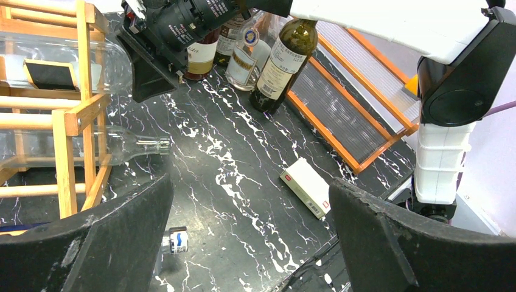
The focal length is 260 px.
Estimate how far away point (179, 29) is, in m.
0.318
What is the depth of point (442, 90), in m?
0.294
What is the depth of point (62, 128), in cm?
21.3
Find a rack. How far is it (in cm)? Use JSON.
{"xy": [29, 18], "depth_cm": 33.8}
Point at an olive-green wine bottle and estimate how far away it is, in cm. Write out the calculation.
Location: (294, 47)
Edges: (269, 55), (300, 73)
Apparent size = √((300 - 269)² + (73 - 55)²) = 36 px
Real size ≈ 6.9 cm
Depth = focal length · real size / apparent size = 260 · 6.9 / 36 = 49.8 cm
